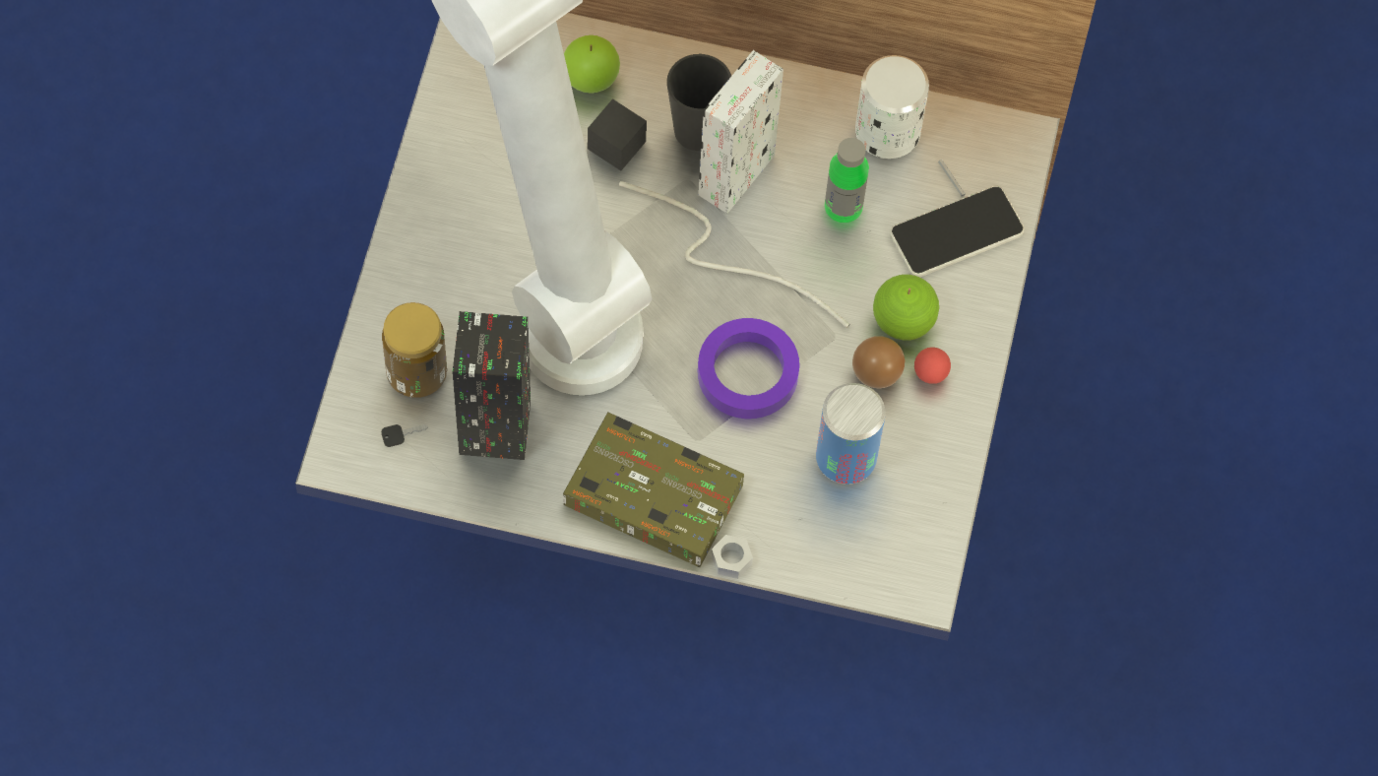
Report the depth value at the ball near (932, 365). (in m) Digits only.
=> 3.67
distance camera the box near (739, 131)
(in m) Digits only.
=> 3.64
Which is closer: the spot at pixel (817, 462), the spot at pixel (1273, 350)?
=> spot at pixel (817, 462)
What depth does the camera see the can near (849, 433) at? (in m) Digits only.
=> 3.54
